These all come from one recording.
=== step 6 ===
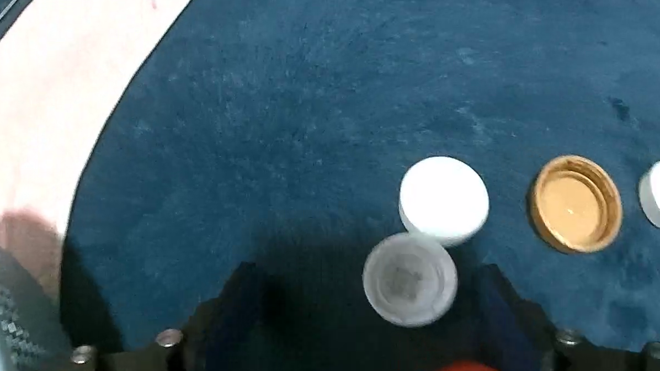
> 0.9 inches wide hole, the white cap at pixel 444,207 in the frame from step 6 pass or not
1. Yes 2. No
2.
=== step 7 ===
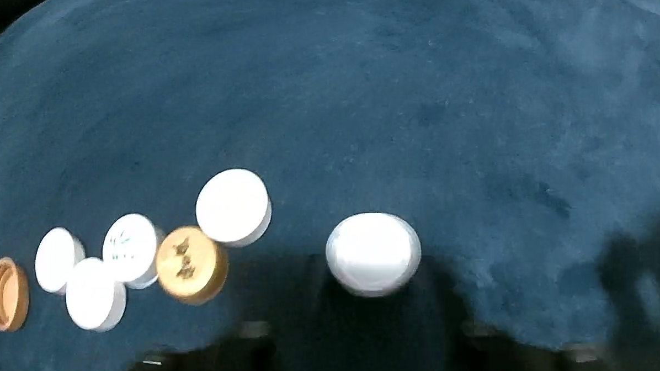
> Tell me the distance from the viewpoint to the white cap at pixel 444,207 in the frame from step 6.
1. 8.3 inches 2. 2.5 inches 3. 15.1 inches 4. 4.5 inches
4.
